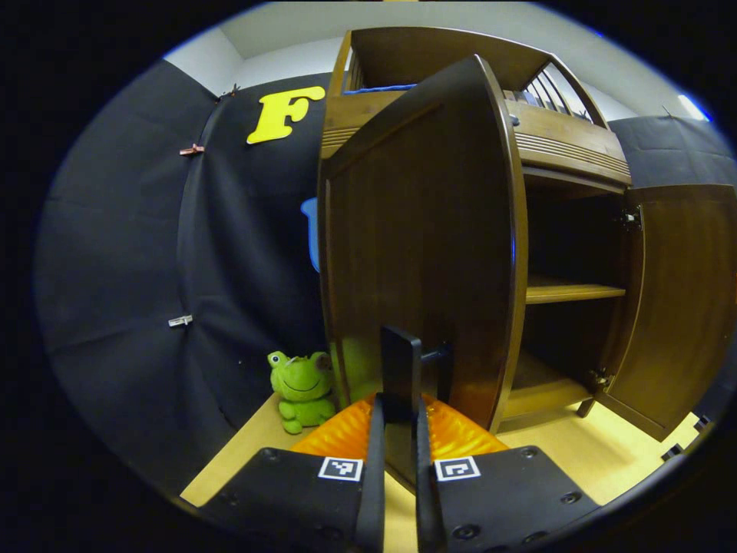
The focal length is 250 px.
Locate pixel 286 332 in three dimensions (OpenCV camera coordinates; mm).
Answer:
(-307, 234, 855)

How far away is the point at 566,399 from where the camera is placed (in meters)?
0.348

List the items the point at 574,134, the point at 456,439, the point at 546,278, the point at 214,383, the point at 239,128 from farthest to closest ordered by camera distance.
the point at 214,383, the point at 239,128, the point at 546,278, the point at 574,134, the point at 456,439

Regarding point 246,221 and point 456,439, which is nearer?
point 456,439

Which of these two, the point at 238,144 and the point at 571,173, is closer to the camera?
the point at 571,173

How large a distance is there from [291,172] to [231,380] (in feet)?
3.192

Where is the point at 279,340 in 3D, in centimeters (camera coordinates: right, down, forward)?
(-34.1, 27.1, 86.2)

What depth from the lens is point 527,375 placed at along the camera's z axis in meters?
0.498

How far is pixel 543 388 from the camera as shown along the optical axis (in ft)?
1.385

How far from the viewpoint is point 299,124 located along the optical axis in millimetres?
722

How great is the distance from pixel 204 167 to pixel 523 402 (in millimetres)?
1320

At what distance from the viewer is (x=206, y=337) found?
79.6cm

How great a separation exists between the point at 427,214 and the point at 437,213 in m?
0.011

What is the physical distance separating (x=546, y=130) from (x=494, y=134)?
0.342 metres

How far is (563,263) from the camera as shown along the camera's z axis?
1.640ft

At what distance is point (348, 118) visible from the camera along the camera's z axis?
1.004 feet

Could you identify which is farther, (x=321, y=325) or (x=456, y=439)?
(x=321, y=325)

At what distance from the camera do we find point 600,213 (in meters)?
0.331

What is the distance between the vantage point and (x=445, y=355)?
0.133 metres

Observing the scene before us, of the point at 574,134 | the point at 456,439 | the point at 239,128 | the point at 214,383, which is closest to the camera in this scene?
the point at 456,439

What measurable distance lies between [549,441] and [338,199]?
2.248 feet

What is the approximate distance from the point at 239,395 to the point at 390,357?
1.115m

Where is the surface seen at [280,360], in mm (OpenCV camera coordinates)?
(-207, 216, 511)
